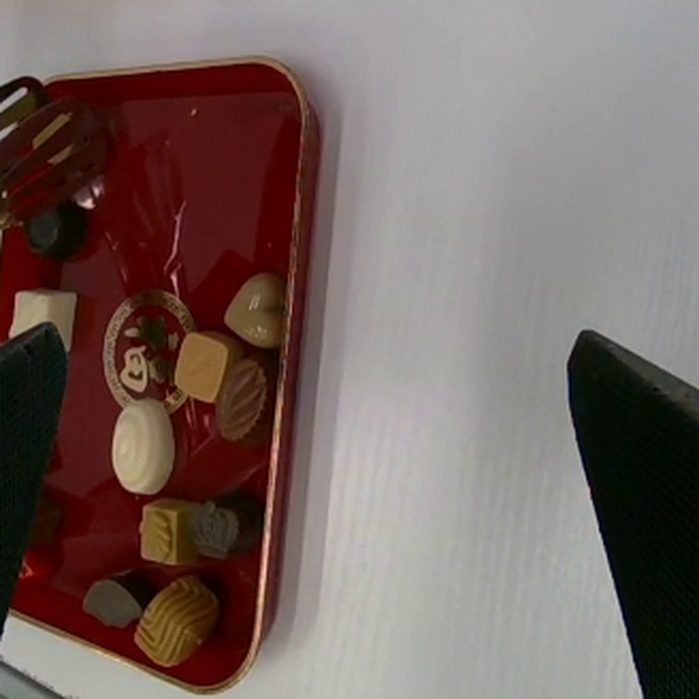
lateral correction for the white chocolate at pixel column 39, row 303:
left
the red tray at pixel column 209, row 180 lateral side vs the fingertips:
left
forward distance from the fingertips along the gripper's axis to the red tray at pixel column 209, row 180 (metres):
0.16
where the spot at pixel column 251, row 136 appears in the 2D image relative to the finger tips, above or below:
above
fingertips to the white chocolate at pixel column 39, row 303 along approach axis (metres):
0.14
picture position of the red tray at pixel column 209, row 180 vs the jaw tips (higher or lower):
higher
